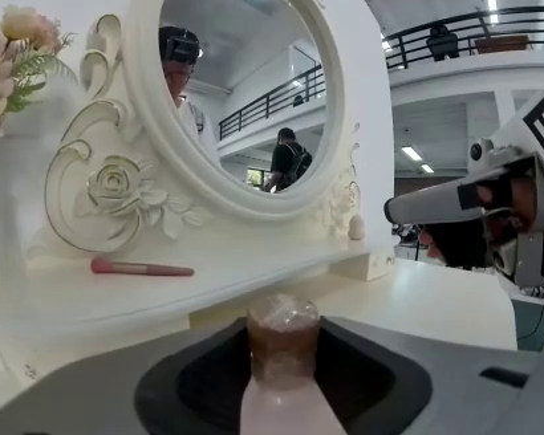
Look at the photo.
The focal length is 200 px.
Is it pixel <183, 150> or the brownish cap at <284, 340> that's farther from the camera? pixel <183, 150>
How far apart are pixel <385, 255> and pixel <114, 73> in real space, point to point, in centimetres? roughly 61.7 centimetres
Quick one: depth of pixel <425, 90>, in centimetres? roughly 204.5 centimetres
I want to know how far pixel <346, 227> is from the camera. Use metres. roughly 0.528 metres
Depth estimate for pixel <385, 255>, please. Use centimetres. roughly 45.4 centimetres
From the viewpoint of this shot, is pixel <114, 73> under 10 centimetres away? no
